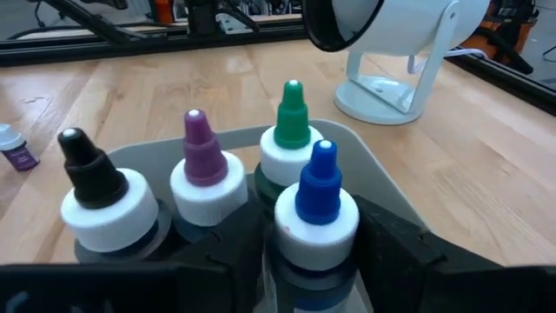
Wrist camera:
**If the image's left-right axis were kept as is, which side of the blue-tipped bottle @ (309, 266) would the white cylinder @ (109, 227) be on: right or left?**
Left.

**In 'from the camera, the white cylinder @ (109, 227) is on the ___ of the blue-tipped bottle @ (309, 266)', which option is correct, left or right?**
Left.

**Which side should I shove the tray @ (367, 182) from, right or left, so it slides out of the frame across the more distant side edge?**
Right.

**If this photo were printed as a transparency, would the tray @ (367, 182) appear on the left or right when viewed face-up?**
Right.

